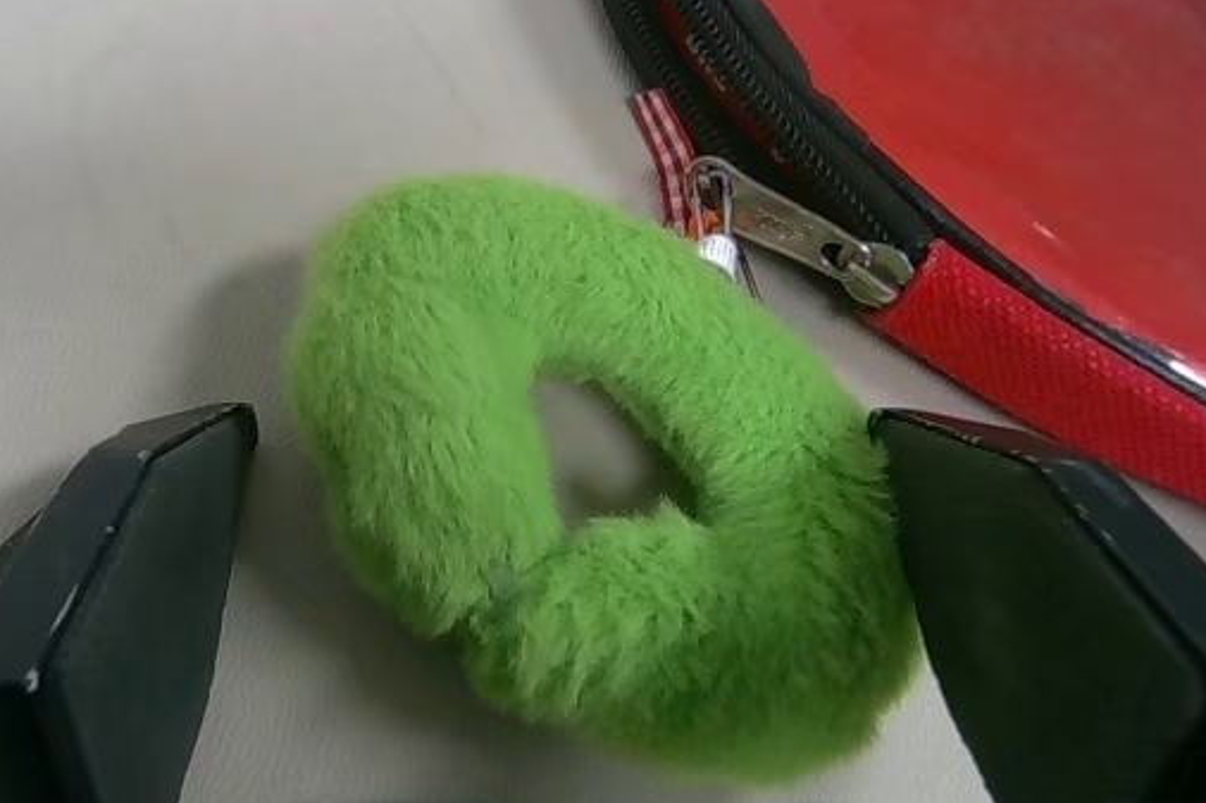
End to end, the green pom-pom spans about 7 centimetres.
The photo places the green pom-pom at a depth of 9 centimetres.
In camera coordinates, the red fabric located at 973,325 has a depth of 13 centimetres.
